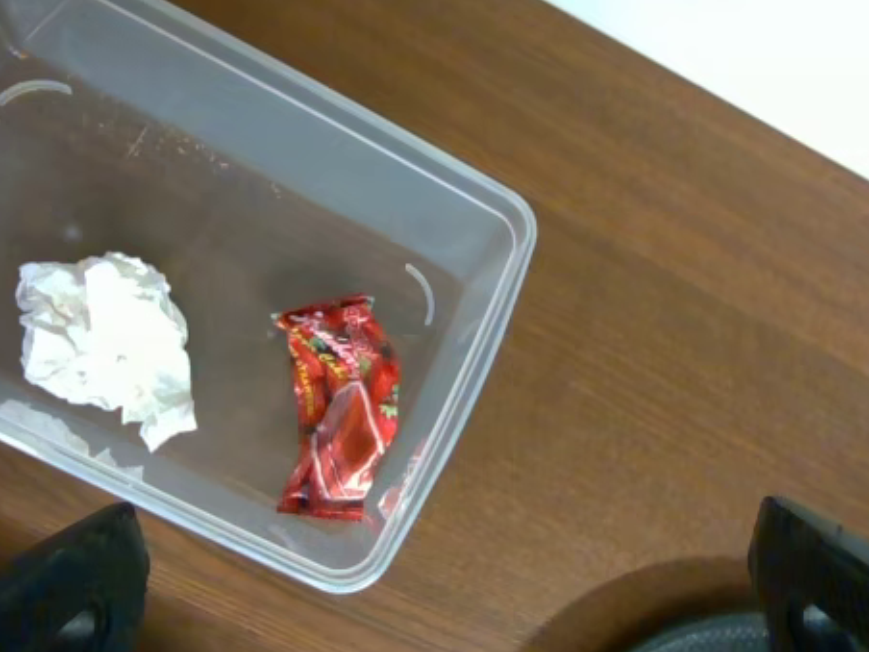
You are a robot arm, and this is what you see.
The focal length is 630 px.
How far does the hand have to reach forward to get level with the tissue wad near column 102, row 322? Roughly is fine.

18 cm

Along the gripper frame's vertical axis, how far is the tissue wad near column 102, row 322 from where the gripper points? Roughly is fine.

6 cm down

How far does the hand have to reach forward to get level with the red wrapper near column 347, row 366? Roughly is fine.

21 cm

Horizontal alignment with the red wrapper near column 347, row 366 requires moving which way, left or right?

Left

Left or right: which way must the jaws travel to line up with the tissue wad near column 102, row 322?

Left

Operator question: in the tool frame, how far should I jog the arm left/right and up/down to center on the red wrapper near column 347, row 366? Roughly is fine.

6 cm left, 9 cm down

